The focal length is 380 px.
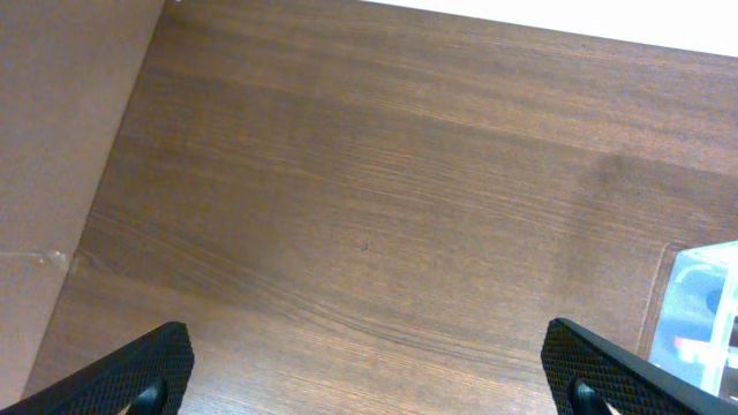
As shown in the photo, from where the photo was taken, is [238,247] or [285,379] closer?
[285,379]

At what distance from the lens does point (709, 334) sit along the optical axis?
39.1cm

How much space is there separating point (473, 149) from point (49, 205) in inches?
19.63

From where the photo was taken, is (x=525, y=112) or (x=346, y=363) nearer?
(x=346, y=363)

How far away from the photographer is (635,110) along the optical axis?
444mm

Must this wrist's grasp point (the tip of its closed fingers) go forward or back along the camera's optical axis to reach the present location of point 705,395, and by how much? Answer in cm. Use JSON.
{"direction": "back", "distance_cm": 3.7}

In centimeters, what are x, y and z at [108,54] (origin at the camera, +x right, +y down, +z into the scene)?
(-32.4, -19.1, 45.9)

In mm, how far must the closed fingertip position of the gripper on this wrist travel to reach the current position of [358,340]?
344

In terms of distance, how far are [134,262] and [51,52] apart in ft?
0.805

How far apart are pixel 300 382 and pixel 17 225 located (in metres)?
0.346

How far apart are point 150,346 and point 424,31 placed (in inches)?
19.58

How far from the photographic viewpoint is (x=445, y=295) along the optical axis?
421mm

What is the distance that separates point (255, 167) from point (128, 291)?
21.5cm

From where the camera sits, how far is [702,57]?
1.475 ft

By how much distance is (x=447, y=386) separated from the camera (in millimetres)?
403

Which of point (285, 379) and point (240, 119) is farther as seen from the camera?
point (240, 119)

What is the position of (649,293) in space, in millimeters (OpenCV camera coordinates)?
(305, 93, 404)

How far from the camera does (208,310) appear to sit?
0.440 m

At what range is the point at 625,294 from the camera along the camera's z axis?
0.406 meters

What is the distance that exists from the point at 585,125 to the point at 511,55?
0.124m

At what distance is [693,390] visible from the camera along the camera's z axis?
0.197 ft

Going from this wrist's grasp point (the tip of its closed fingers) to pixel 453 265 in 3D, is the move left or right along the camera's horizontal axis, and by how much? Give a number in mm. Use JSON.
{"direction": "right", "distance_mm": 96}

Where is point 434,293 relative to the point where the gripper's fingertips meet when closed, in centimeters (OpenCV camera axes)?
(7.3, 6.2, 32.8)

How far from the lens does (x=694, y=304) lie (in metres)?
0.398

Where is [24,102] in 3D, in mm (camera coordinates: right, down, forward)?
(-350, -108, 375)
